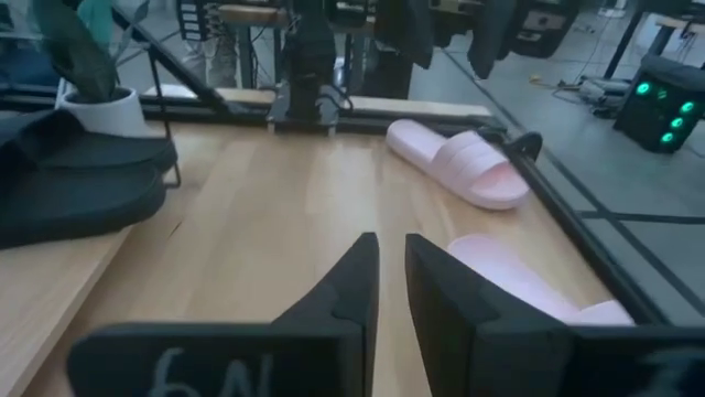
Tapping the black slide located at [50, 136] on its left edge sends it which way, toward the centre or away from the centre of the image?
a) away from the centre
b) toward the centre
b
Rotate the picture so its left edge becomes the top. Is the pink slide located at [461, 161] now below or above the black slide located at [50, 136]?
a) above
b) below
b
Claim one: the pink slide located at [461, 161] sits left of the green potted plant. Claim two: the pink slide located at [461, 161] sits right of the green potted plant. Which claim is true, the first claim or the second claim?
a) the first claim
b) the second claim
b
